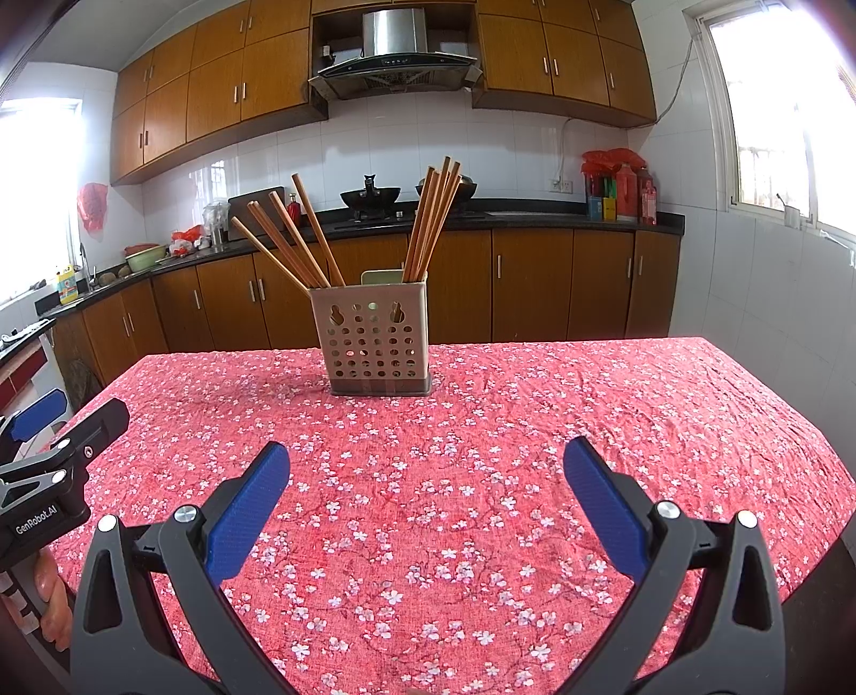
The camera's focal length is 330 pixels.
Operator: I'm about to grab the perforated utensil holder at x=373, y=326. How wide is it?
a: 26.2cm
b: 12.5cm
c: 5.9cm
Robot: b
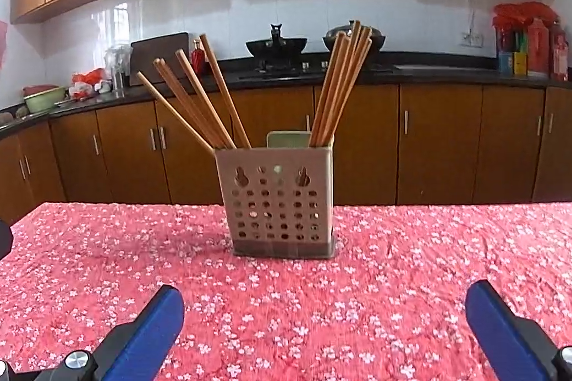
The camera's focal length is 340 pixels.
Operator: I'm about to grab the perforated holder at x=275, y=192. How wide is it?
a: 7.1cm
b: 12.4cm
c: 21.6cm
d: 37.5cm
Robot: b
